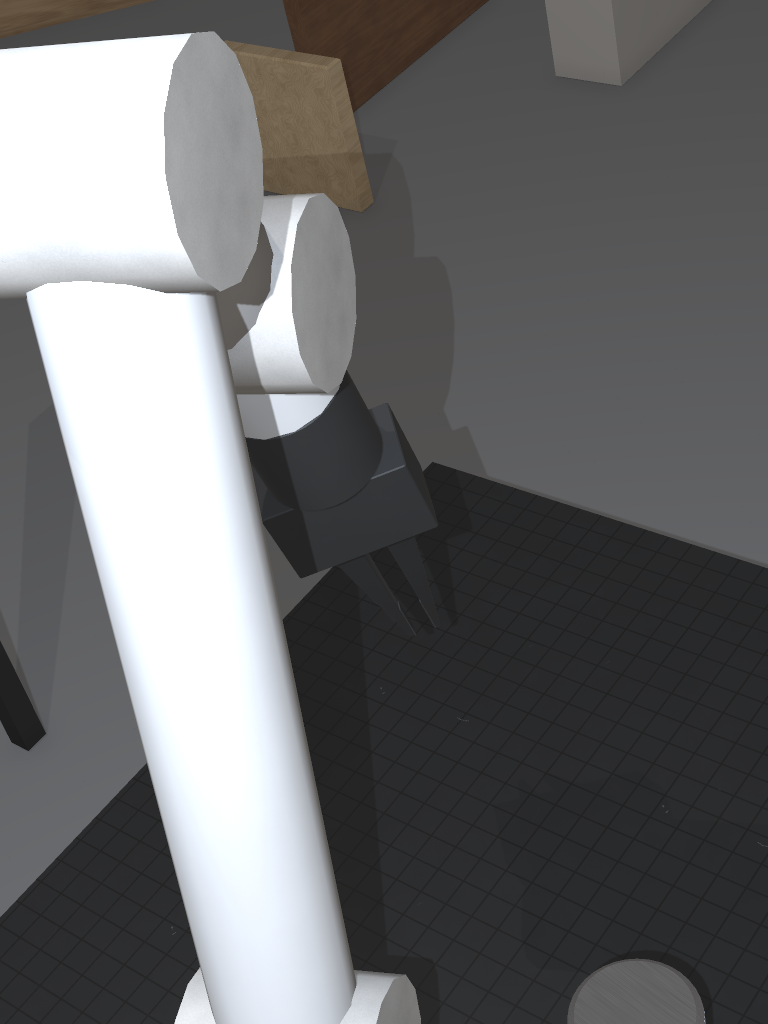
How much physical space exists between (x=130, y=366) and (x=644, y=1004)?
48.3 cm

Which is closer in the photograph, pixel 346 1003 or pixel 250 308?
pixel 250 308

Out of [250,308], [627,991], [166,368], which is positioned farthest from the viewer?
[627,991]

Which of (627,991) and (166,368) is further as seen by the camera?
(627,991)

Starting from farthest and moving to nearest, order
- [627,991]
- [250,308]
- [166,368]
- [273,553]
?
1. [273,553]
2. [627,991]
3. [250,308]
4. [166,368]

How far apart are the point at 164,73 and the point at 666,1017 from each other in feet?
1.894

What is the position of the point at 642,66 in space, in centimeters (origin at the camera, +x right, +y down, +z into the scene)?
(50.4, -86.9, 333.8)

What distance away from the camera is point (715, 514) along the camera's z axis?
7.709 ft

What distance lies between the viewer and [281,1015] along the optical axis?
822 millimetres

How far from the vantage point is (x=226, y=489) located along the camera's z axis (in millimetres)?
701

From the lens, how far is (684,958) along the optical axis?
1.071 meters

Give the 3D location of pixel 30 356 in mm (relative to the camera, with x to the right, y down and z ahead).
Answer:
(-618, -272, 2995)

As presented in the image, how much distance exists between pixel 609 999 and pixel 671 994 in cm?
3.4

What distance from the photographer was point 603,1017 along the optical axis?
0.927 meters

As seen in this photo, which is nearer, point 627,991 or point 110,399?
point 110,399

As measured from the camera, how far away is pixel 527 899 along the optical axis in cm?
112.7

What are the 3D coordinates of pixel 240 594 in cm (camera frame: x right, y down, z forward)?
(-6.0, 3.5, 72.1)

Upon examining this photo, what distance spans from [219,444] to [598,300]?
2.153 metres

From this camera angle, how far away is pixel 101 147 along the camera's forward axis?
606 mm

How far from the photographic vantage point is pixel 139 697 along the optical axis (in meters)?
0.748

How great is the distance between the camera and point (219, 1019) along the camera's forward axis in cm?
84.2

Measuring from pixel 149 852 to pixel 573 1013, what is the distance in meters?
0.397
